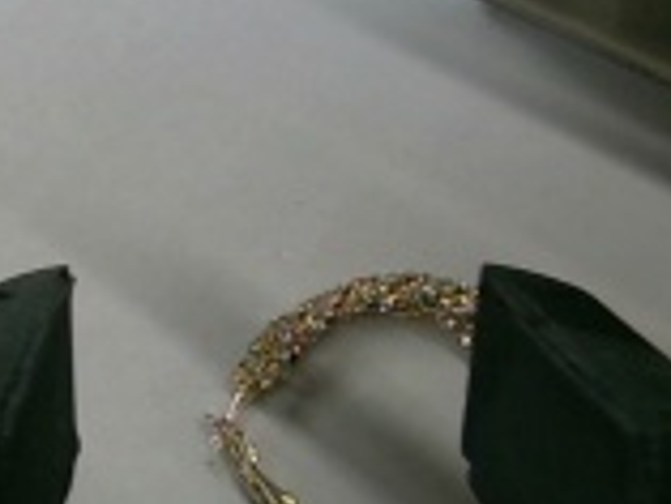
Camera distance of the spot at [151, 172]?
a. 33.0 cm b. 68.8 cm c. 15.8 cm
c
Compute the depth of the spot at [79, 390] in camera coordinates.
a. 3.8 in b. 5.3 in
b
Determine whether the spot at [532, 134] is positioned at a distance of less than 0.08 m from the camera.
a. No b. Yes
a
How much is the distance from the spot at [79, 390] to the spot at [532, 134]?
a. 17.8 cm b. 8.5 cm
b
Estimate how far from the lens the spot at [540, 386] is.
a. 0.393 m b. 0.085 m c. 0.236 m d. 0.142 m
b
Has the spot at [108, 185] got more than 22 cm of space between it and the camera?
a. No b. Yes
a
